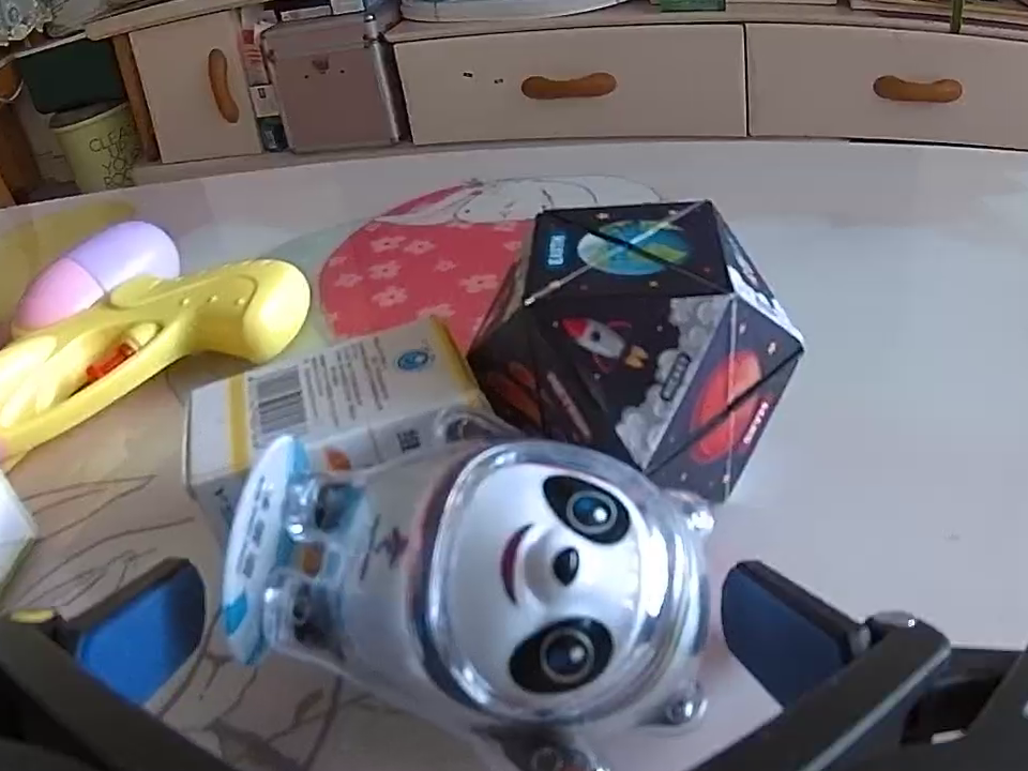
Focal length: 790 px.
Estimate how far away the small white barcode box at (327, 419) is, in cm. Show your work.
Actual size ≈ 6.3 cm
Edge pixels: (185, 473), (466, 367)
Size in pixels = √((466 − 185)² + (473 − 367)²) = 300 px
Depth = focal length × actual size ÷ size in pixels = 790 × 6.3 ÷ 300 = 16.6 cm
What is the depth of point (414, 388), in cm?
16.4
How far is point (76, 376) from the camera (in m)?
0.23
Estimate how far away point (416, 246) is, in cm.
29.2
